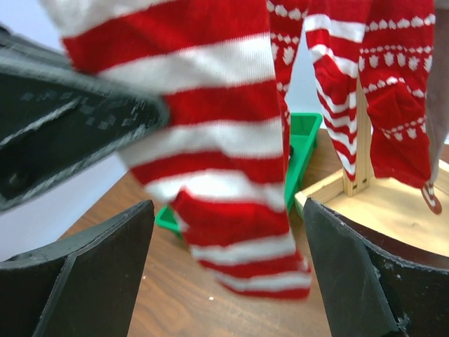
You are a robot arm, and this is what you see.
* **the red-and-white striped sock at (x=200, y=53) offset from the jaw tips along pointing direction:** 1.5 cm
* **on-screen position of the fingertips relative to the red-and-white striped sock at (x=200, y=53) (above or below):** Below
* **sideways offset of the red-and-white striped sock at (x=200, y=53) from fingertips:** Left 0.9 cm
